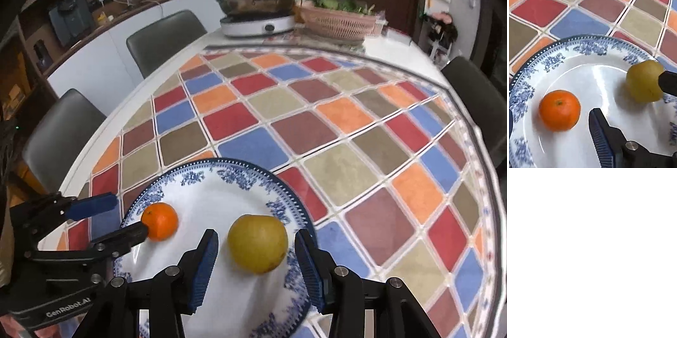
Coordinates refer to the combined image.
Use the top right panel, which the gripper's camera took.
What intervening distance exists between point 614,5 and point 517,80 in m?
0.211

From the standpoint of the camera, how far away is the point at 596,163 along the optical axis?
0.168 m

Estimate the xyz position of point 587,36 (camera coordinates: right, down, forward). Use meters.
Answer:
(-0.005, -0.060, 0.222)

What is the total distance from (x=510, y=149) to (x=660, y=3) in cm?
37.1

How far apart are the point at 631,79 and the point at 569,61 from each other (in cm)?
7.5

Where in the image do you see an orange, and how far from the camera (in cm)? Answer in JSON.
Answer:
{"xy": [559, 110], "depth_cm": 15.3}

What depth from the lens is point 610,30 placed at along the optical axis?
257mm

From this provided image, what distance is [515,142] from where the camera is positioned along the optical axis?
0.150 m

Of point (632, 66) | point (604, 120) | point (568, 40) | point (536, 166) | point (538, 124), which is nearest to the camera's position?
point (604, 120)

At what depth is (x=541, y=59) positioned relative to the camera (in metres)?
0.194

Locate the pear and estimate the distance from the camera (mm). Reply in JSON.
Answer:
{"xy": [645, 82], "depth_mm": 179}

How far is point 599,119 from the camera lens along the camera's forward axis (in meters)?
0.111

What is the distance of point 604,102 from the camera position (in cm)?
19.9

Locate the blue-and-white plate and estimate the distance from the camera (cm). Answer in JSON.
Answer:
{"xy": [581, 41], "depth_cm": 21.8}

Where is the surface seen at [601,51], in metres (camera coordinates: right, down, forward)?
(0.012, -0.040, 0.222)

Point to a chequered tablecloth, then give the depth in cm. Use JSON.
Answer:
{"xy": [538, 7], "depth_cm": 24.8}

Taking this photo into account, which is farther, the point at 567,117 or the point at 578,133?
the point at 578,133

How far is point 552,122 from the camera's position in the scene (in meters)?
0.153

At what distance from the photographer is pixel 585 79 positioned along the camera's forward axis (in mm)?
205

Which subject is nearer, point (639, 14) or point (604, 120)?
point (604, 120)
